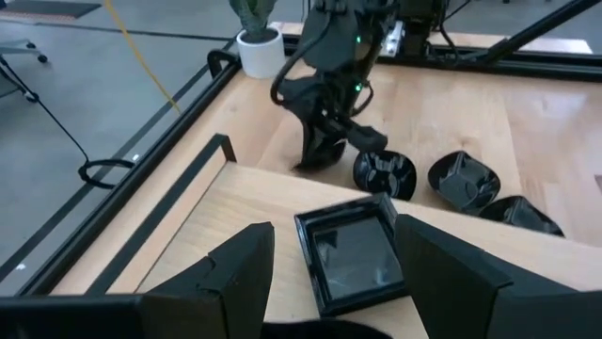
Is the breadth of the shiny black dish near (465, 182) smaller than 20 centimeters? yep
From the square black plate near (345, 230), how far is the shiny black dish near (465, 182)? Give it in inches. 10.7 inches
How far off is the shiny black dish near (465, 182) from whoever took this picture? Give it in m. 0.395 meters or so.
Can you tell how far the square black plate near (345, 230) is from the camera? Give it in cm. I'd estimate 19.5 centimeters.
